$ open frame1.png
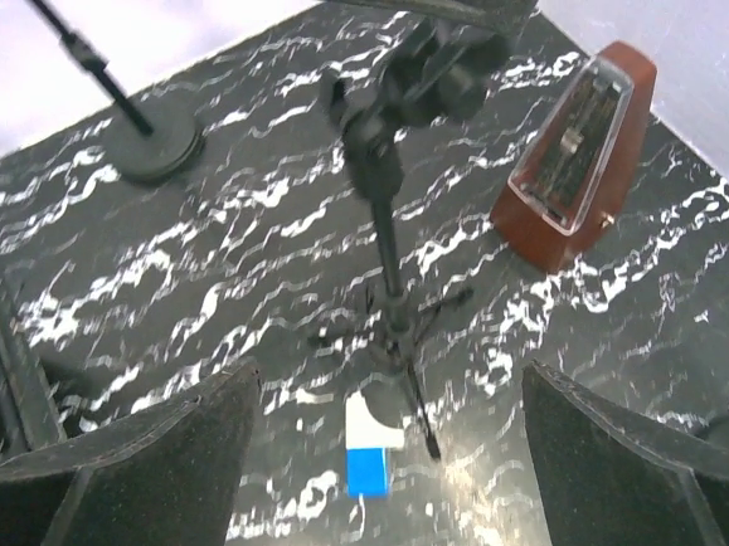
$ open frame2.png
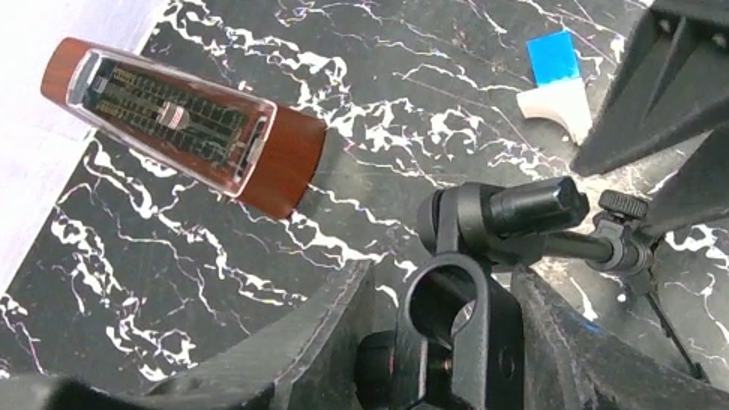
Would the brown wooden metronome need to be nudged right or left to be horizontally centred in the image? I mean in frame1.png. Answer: Left
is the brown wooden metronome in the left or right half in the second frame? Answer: Left
